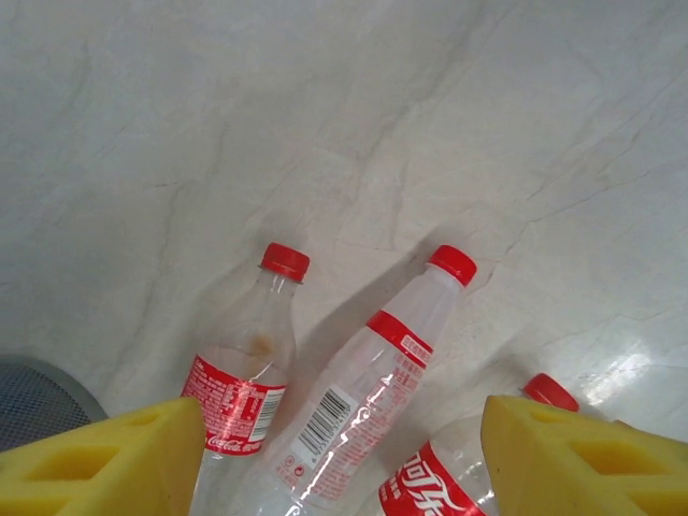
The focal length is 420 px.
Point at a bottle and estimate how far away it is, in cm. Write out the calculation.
Position in the image: (304, 470)
Edges: (326, 368), (396, 420)
Size in pixels = sqrt((396 - 326)^2 + (420 - 368)^2) = 87 px
Real size ≈ 5.2 cm
Distance from the camera = focal length * real size / size in pixels = 420 * 5.2 / 87 = 25.1 cm
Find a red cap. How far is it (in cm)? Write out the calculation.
Position in the image: (447, 257)
Edges: (435, 251), (473, 275)
Size in pixels = sqrt((473 - 435)^2 + (275 - 251)^2) = 45 px
Real size ≈ 2.9 cm
Distance from the camera = focal length * real size / size in pixels = 420 * 2.9 / 45 = 27.1 cm
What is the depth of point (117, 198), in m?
0.329
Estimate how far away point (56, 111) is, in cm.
34.1
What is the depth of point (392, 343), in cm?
25.4
